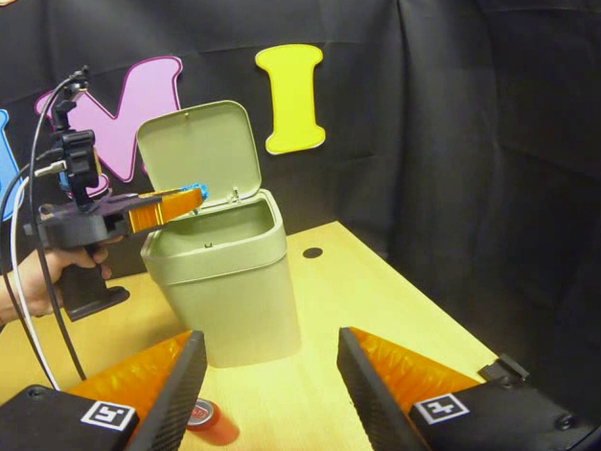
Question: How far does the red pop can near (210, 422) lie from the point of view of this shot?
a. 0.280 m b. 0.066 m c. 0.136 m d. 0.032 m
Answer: a. 0.280 m

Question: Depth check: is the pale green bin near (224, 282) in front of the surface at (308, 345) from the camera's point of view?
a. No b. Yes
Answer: b. Yes

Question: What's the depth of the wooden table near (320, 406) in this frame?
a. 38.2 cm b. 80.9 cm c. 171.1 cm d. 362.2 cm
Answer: a. 38.2 cm

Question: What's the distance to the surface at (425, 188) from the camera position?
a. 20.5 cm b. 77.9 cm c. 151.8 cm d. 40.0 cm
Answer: b. 77.9 cm

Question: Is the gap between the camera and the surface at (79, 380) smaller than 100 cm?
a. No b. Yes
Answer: b. Yes

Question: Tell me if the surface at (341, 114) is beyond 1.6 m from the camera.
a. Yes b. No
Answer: b. No

